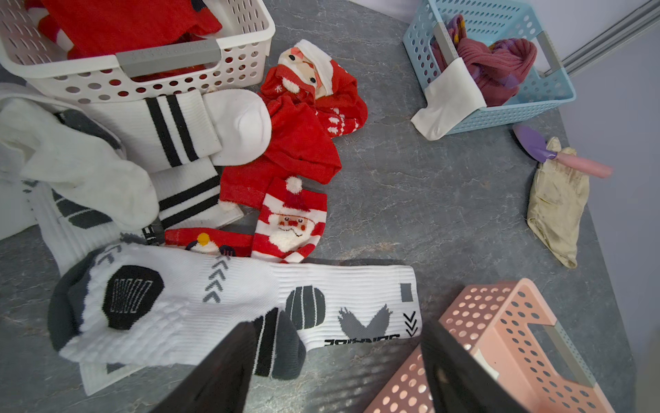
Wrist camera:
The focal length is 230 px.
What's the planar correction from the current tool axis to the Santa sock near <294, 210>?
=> The in-plane displacement from the gripper axis to the Santa sock near <294, 210> amounts to 4.6cm to the left and 4.4cm down.
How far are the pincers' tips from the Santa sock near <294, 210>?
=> Distance is 19.3cm.
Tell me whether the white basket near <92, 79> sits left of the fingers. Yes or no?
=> Yes
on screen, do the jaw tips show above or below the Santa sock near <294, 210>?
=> The jaw tips appear below the Santa sock near <294, 210> in the picture.
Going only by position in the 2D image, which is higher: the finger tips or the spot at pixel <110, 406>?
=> The finger tips are higher in the 2D image.
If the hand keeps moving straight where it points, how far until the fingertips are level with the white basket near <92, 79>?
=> About 15.4cm, forward only.
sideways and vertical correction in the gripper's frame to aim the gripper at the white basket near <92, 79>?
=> Move the gripper 20.0cm to the left and 8.7cm up.
